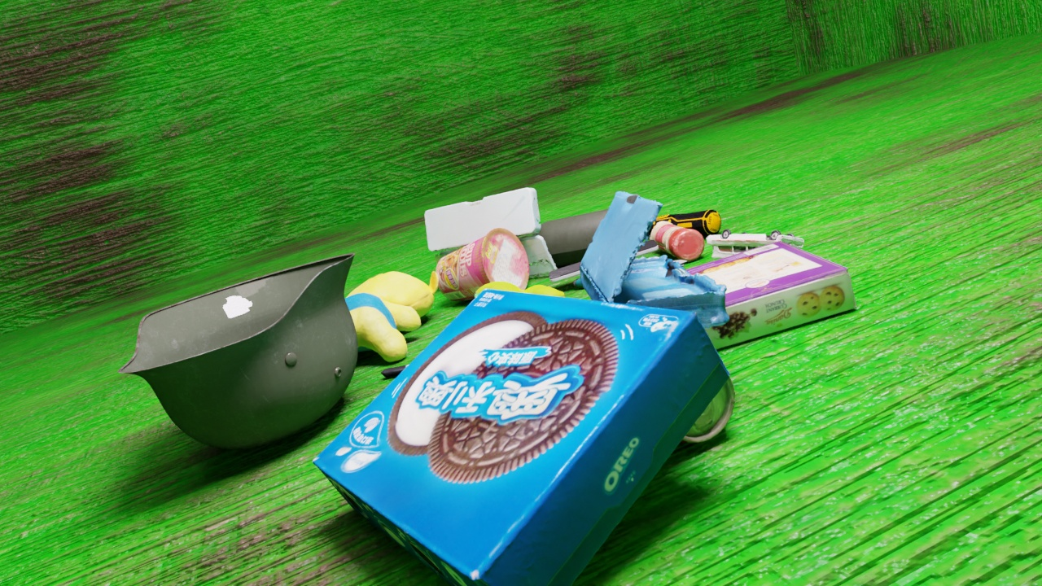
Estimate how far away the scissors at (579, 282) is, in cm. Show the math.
Edge pixels: (578, 274), (684, 263)
True span across the line of sight: about 13.7 cm
Span in pixels = sqrt((684 - 578)^2 + (274 - 263)^2) = 107 px
Focal length: about 750 px
Distance = focal length * true span / span in pixels = 750 * 13.7 / 107 = 96.0 cm
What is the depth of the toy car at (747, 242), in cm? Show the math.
Edge pixels: (712, 252), (804, 239)
True span across the line of sight: about 10.7 cm
Span in pixels = sqrt((804 - 712)^2 + (252 - 239)^2) = 93 px
Distance = focal length * true span / span in pixels = 750 * 10.7 / 93 = 86.3 cm
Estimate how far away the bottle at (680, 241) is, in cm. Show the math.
Edge pixels: (650, 232), (703, 249)
True span across the line of sight: about 7.4 cm
Span in pixels = sqrt((703 - 650)^2 + (249 - 232)^2) = 56 px
Distance = focal length * true span / span in pixels = 750 * 7.4 / 56 = 99.1 cm
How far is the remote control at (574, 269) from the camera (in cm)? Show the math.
Edge pixels: (549, 279), (658, 246)
True span across the line of sight: about 14.9 cm
Span in pixels = sqrt((658 - 549)^2 + (279 - 246)^2) = 114 px
Distance = focal length * true span / span in pixels = 750 * 14.9 / 114 = 98.0 cm
